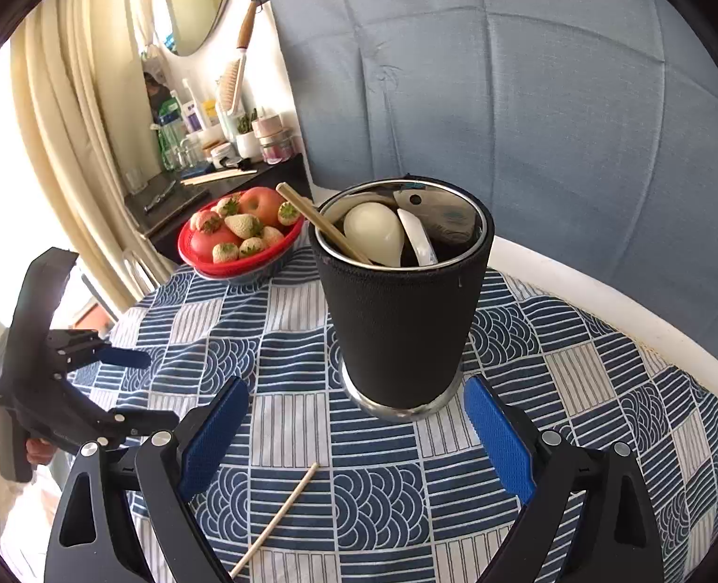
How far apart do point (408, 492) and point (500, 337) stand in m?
0.18

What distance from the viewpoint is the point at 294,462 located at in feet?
0.69

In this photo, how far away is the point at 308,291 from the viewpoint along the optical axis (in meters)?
0.35

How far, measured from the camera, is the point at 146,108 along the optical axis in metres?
0.64

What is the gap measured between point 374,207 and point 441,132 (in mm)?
226

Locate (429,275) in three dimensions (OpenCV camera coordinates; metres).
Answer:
(0.031, -0.007, 0.124)

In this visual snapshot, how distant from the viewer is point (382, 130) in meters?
0.39

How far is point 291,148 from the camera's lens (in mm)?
523

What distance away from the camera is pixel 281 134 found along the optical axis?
49.4cm

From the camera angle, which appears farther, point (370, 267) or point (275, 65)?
point (275, 65)

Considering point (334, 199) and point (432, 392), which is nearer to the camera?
point (334, 199)

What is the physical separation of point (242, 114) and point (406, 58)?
0.43 m

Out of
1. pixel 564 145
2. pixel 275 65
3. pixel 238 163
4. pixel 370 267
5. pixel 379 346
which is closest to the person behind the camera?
pixel 370 267

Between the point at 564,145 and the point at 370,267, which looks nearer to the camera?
the point at 370,267

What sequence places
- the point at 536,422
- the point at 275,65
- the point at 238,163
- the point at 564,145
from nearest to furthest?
the point at 536,422
the point at 564,145
the point at 275,65
the point at 238,163

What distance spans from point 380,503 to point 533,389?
0.17 meters

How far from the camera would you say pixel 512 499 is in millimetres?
161

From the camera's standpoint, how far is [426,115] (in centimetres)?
32.7

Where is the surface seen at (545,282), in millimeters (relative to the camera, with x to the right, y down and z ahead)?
(255, -14, 335)

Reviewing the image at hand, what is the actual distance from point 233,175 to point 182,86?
0.54 metres

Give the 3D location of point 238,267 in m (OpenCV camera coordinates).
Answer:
(-0.137, -0.028, 0.307)

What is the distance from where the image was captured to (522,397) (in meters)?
0.22

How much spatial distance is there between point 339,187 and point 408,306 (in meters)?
0.46
